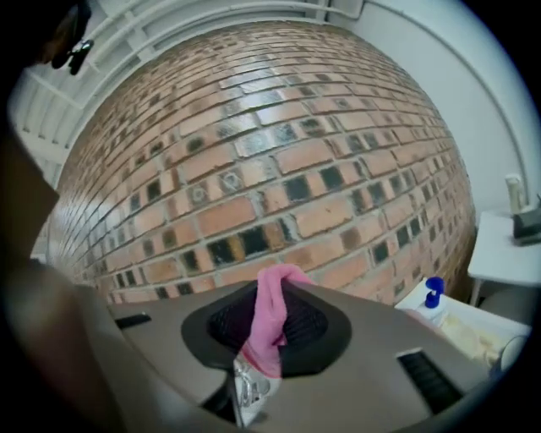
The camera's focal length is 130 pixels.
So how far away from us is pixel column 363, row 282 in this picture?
218 mm

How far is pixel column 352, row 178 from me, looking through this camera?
231 mm

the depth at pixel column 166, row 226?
230 mm

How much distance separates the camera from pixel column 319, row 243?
225 mm

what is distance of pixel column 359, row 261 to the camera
221 mm

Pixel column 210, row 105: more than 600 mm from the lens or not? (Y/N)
N

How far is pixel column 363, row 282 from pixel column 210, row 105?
550 mm

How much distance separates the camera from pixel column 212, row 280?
224 mm

